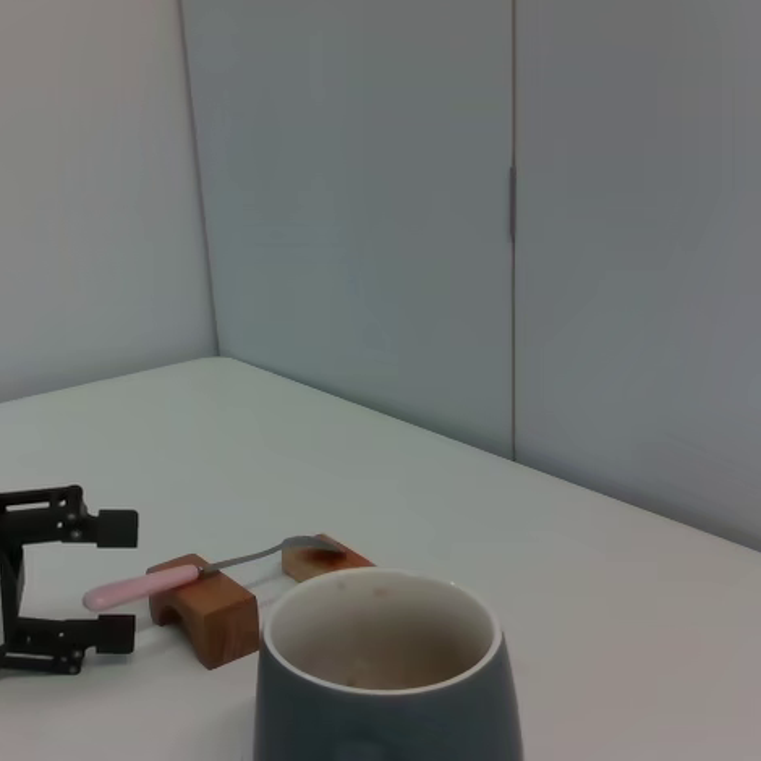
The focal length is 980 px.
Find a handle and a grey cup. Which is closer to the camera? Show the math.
Handle: at (122, 591), depth ≈ 46.4 cm
Grey cup: at (384, 663), depth ≈ 33.3 cm
Comparison: 33.3 < 46.4
Closer: grey cup
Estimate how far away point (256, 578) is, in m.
0.55
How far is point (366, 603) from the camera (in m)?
0.33
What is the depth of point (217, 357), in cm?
102.3
